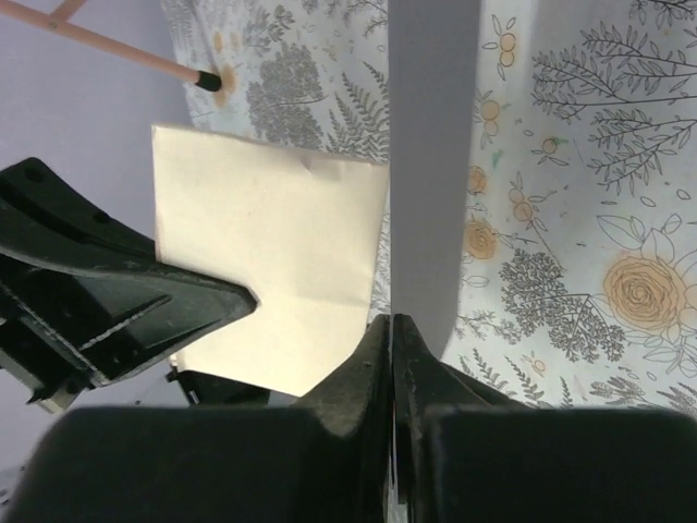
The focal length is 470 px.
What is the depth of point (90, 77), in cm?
62.4
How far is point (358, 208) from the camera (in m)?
0.189
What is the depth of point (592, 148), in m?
0.230
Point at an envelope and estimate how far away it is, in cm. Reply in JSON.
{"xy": [268, 209], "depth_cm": 18.9}
